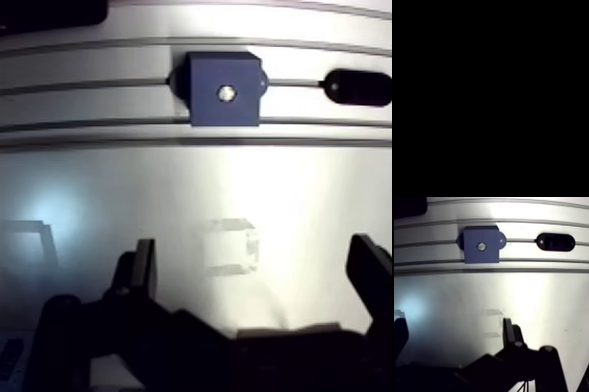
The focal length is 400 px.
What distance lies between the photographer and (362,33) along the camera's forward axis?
0.45 m

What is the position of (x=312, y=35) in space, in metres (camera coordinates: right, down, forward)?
(0.144, -0.196, 0.449)

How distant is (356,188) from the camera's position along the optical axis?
538mm

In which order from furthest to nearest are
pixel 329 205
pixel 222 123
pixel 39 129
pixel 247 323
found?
pixel 247 323, pixel 329 205, pixel 39 129, pixel 222 123

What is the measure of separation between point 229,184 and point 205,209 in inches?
1.93

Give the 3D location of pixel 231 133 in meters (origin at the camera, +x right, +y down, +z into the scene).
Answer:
(0.046, -0.079, 0.507)

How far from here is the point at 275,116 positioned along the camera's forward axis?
500 mm

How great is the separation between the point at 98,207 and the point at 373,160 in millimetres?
384

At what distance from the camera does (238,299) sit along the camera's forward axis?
617 millimetres

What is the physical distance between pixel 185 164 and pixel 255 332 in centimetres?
33.3

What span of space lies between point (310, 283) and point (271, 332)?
0.12 m

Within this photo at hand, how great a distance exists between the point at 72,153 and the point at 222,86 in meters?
0.21

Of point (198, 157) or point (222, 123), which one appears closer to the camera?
point (222, 123)

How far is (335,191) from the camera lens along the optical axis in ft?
1.77

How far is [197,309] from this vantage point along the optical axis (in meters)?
0.64

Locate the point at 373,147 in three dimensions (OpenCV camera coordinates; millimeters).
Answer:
(245, -67, 510)

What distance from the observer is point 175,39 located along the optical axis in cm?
45.0

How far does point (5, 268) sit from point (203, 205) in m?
0.33

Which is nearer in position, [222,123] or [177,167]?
[222,123]

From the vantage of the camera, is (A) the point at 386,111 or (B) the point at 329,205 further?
(B) the point at 329,205

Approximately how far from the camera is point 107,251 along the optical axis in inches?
22.37

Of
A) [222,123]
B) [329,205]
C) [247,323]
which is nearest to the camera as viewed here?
[222,123]

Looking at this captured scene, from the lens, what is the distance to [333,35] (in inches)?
17.69
